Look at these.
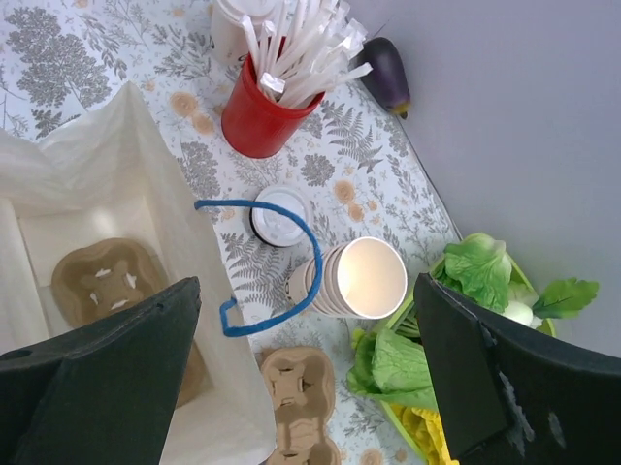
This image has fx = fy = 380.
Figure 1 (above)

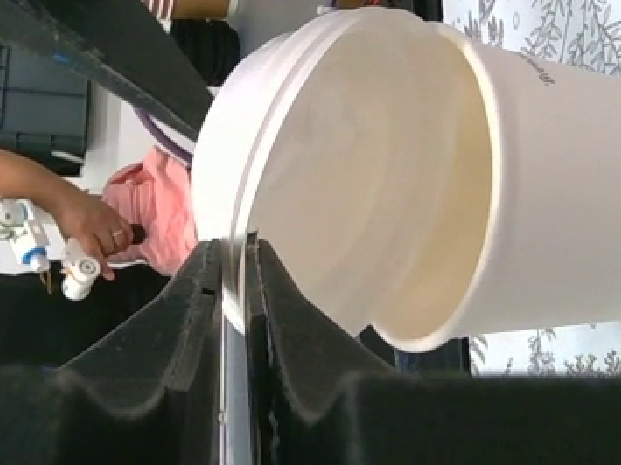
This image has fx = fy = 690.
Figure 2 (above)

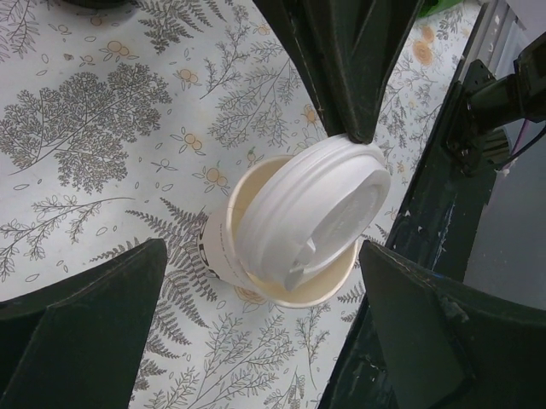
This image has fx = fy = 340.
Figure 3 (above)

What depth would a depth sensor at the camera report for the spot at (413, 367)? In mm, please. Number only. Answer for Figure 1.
472
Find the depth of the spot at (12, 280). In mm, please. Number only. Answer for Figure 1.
440
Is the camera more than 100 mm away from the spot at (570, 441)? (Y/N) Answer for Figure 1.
N
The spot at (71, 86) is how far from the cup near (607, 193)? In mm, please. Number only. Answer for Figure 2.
2333
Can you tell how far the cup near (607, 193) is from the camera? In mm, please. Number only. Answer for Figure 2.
167
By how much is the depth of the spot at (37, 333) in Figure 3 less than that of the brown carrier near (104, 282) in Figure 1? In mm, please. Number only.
409
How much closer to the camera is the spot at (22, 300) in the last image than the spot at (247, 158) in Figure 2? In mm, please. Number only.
62
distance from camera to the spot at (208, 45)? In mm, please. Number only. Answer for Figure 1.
604
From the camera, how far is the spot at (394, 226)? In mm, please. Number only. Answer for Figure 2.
179
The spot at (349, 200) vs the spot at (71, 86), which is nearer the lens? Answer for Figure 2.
spot at (349, 200)
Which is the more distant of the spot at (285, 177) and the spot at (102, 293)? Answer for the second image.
spot at (102, 293)
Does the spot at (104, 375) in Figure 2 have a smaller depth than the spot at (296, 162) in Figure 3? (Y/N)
Y
